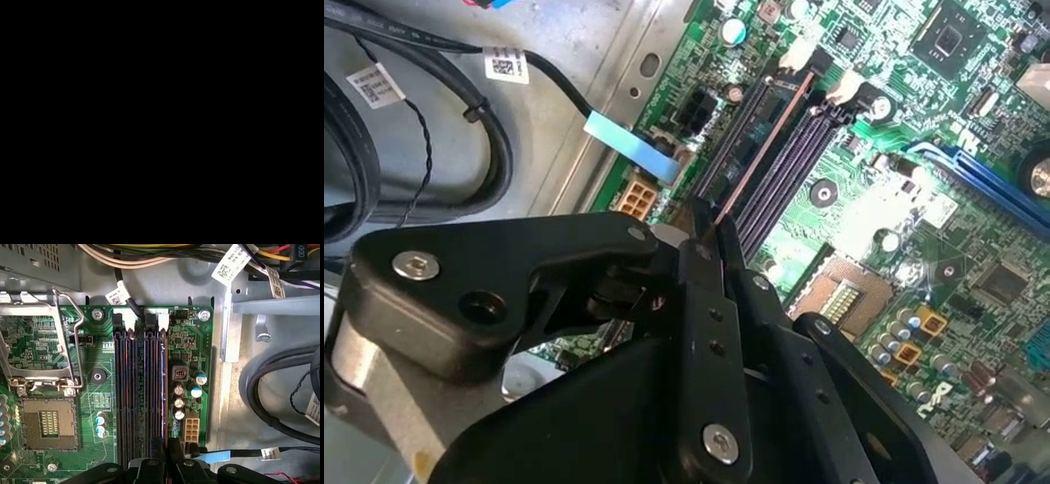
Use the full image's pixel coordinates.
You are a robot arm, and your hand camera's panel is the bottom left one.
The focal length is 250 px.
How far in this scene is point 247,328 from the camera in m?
0.187

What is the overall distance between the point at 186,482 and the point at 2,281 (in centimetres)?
11.4

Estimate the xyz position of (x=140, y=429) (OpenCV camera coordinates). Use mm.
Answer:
(-14, 48, 179)

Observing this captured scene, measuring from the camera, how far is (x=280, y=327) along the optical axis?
18.8 centimetres

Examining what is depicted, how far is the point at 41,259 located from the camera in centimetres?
10.9

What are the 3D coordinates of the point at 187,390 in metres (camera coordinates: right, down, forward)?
(0.020, 0.019, 0.178)

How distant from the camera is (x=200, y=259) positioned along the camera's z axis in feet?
0.531

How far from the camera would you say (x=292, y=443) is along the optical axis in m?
0.211

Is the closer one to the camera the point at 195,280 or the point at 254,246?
the point at 254,246

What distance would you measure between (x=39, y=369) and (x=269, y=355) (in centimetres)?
17.0

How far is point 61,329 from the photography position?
0.144 m

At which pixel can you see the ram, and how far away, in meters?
[165, 391], 0.167 meters

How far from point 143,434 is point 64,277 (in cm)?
11.6

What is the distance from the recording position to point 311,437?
0.185 m

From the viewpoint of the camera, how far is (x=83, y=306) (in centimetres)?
16.4

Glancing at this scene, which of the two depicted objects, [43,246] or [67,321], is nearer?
[43,246]

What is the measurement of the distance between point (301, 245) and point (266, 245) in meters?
0.018

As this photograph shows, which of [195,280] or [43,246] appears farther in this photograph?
[195,280]

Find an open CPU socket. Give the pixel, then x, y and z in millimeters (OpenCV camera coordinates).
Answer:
(48, 422), at (-83, 44, 180)
